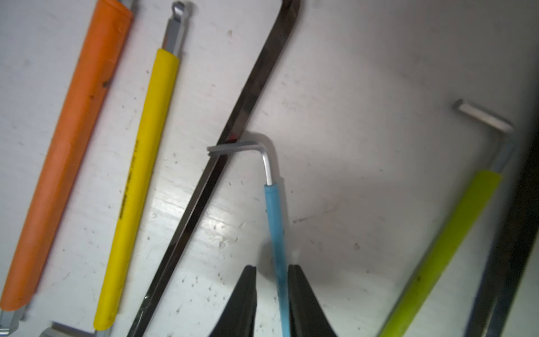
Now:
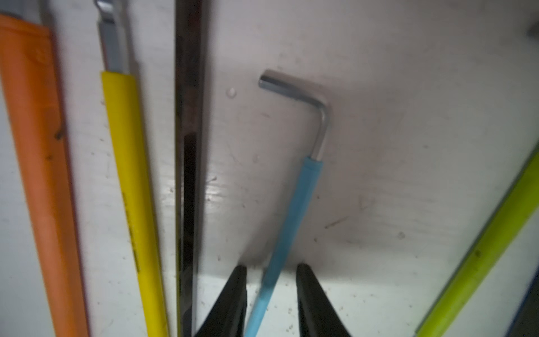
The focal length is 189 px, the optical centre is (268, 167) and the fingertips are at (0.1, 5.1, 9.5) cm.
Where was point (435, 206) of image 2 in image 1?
[384, 225]
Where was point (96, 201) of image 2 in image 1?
[108, 147]
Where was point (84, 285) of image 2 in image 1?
[59, 225]
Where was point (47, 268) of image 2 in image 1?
[41, 192]
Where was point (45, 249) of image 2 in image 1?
[49, 173]
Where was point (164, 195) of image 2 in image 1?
[166, 157]
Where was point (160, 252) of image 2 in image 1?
[144, 208]
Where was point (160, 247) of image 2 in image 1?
[146, 204]
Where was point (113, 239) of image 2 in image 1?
[107, 186]
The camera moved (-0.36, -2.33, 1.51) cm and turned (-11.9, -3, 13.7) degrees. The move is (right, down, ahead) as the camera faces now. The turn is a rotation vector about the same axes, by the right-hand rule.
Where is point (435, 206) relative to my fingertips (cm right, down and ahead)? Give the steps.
Match in image 1: (384, 225)
Lens distortion: small
Without the rotation = (384, 225) rotated by (11.9, 3, -13.7) degrees = (401, 156)
Parallax in y = 156 - 206 = -50 px
Pixels from centre = 156 - 167 = -11 px
Depth = (focal length * move down - pixels from centre * move ahead) / parallax = (189 * (-2.33) - (-11) * 1.51) / (-50) = (-440.37 - (-16.61)) / (-50) = -423.76 / (-50) = 8.5 cm
Right of the camera = (x - centre x) * depth / focal length = (435 - 268) * 8.5 / 189 = 7.5 cm
Down from the camera = (y - centre y) * depth / focal length = (206 - 167) * 8.5 / 189 = 1.8 cm
From the fingertips = (right, down, depth) - fingertips = (7.5, 1.8, 8.5) - (0.1, 5.1, 9.5) = (7.4, -3.3, -1.0) cm
If I closed now, would that point be between the fingertips? no
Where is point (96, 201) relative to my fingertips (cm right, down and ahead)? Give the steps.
Match in image 1: (108, 147)
Lens distortion: small, but non-square pixels can throw off triangulation
Estimated depth ≈ 7.8 cm
Right of the camera = (x - centre x) * depth / focal length = (96 - 268) * 7.8 / 189 = -7.1 cm
Down from the camera = (y - centre y) * depth / focal length = (201 - 167) * 7.8 / 189 = 1.4 cm
From the fingertips = (right, down, depth) - fingertips = (-7.1, 1.4, 7.8) - (0.1, 5.1, 9.5) = (-7.2, -3.7, -1.7) cm
If I closed now, would that point be between the fingertips? no
